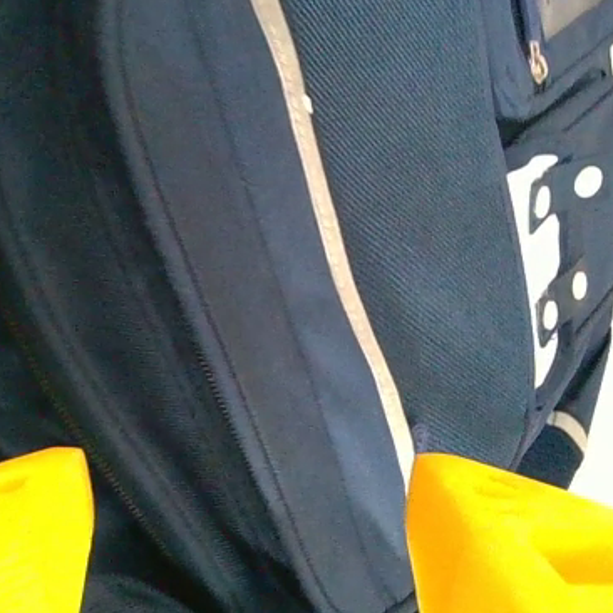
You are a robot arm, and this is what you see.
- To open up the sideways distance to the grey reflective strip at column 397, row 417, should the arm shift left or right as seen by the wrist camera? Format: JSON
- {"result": "left"}
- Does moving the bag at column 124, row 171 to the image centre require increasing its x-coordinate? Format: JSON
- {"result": "yes"}
